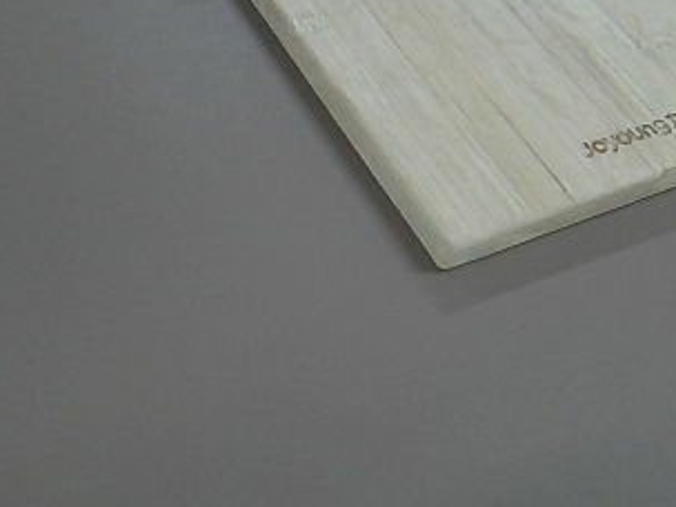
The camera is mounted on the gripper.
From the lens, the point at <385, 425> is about 39.0 cm away.
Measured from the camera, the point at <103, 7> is 51.6 cm away.
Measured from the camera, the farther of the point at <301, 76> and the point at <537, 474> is the point at <301, 76>.
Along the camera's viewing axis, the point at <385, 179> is 45.9 cm out.
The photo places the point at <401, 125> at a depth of 46.7 cm.
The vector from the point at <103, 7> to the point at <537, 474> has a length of 30.9 cm.
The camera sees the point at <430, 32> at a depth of 50.8 cm.
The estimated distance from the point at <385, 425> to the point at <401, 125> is 14.5 cm.
